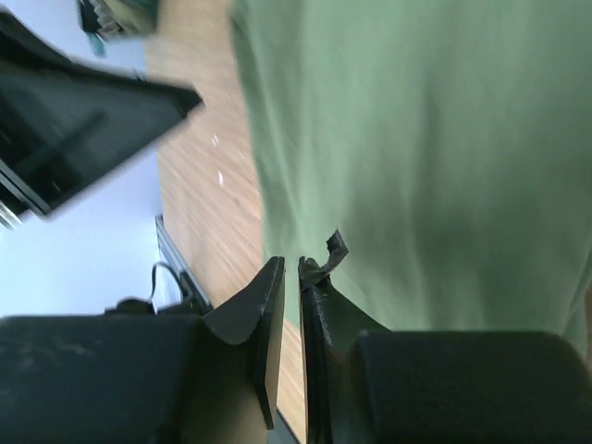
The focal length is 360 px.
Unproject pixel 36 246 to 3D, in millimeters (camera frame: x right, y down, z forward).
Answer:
(-523, 50, 718)

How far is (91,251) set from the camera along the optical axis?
778mm

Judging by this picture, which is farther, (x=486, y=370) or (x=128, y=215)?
(x=128, y=215)

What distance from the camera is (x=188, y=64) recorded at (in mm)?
455

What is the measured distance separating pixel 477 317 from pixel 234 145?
28.9 centimetres

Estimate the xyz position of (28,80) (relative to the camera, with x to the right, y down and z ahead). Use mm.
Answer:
(-122, -64, 163)

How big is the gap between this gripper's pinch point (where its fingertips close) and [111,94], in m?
0.114

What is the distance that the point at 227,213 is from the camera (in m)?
0.429

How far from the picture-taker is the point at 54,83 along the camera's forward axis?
16.4 centimetres

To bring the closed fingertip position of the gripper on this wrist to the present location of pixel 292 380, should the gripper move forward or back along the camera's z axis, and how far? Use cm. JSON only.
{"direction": "forward", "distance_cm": 20.8}

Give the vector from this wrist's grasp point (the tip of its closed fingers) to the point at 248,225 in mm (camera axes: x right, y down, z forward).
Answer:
(-49, -14, 231)

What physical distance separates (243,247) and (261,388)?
35.1cm

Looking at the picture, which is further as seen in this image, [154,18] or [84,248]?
[84,248]

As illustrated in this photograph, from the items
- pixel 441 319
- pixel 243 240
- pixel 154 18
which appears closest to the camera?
pixel 441 319

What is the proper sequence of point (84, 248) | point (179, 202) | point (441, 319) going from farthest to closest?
point (84, 248), point (179, 202), point (441, 319)

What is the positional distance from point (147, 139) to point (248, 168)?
0.590 ft

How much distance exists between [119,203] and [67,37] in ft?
1.038

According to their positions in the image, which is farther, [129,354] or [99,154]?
[99,154]

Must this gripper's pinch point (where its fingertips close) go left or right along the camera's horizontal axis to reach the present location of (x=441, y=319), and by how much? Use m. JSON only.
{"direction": "right", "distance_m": 0.071}

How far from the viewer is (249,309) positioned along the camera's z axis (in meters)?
0.088

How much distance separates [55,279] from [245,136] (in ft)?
2.149

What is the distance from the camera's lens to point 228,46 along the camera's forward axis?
1.136 feet

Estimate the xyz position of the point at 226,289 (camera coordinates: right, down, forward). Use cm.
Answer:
(-9.5, 9.1, 48.4)

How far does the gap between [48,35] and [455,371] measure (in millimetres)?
778

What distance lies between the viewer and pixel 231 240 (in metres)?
0.433

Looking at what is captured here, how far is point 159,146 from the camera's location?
681 millimetres

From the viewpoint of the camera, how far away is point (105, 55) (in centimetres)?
64.4
